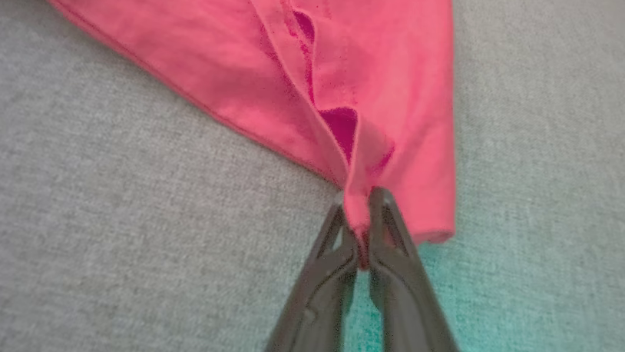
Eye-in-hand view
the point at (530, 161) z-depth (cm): 13.8
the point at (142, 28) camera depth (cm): 12.0
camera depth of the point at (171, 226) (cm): 10.3
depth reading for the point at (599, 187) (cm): 13.8
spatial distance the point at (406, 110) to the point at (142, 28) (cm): 8.5
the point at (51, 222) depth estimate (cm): 9.9
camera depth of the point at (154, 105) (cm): 11.9
